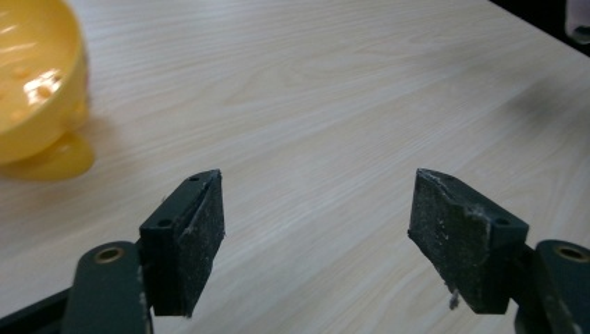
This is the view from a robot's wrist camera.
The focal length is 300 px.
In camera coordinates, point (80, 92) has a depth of 5 in.
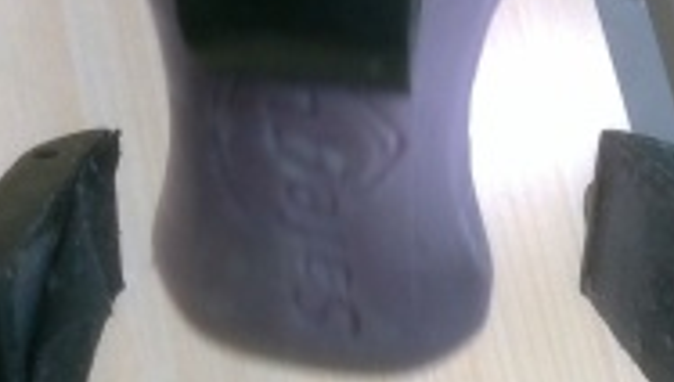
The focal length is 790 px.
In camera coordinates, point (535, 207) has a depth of 16 in.
